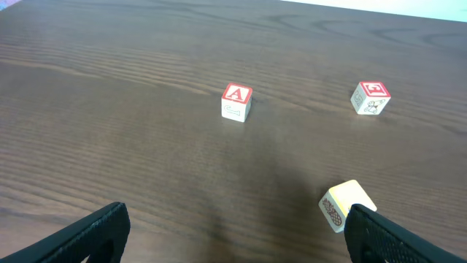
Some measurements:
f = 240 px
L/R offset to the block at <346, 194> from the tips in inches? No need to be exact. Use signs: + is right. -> 4
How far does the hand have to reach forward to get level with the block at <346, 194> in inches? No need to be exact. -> 3
